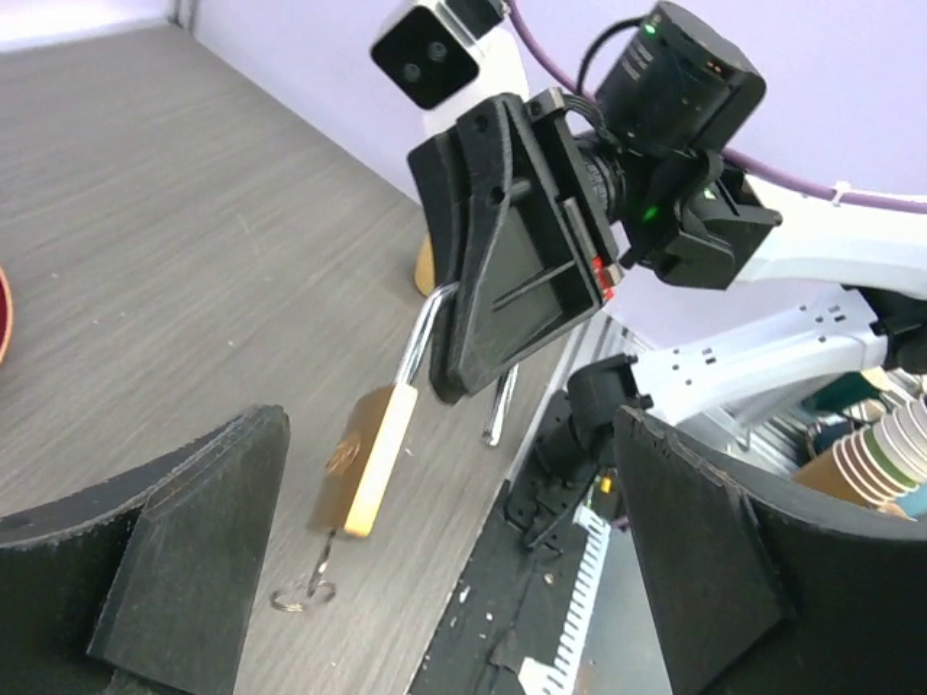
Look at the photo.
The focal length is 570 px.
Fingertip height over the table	33.3 cm
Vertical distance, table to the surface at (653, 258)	29.9 cm
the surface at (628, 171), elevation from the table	33.8 cm
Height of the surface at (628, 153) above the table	34.6 cm
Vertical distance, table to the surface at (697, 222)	33.2 cm
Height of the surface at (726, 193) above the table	34.4 cm
